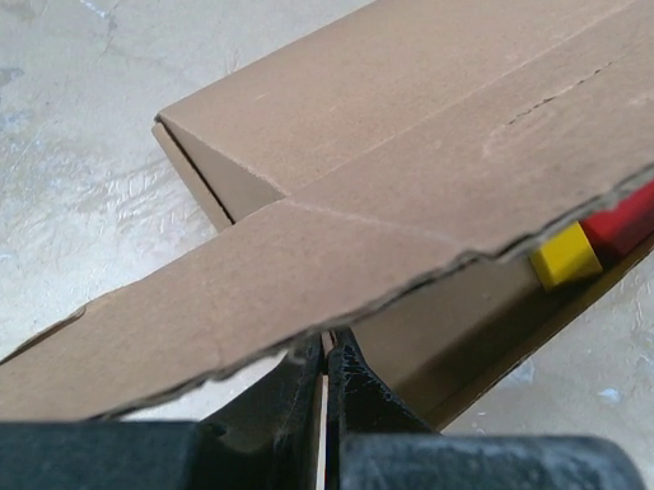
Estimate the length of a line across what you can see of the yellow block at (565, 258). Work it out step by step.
True size ≈ 3.1 cm
Edge pixels: (537, 274), (589, 247)
Apparent size = √((589 − 537)² + (274 − 247)²) = 59 px
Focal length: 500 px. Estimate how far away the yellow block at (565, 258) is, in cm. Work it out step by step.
Distance from the camera = focal length × true size / apparent size = 500 × 3.1 / 59 = 26.3 cm
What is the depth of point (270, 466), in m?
0.044
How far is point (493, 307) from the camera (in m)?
0.264
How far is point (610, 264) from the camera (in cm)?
26.9
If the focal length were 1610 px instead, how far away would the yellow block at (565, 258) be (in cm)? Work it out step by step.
Distance from the camera = focal length × true size / apparent size = 1610 × 3.1 / 59 = 84.6 cm
